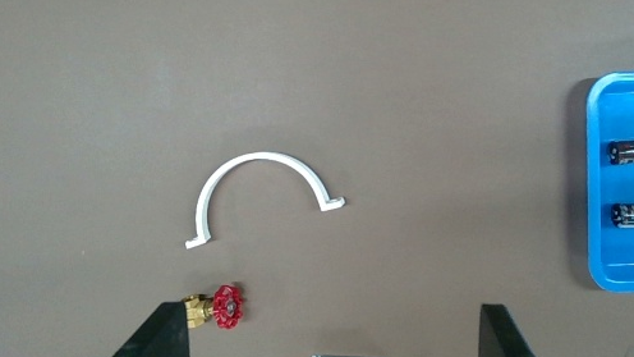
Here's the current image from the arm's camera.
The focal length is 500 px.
In the photo, the white curved clip near (327, 202) is found to the left of the gripper.
Along the gripper's pointing direction, the white curved clip near (327, 202) lies ahead of the fingertips by 43.1cm.
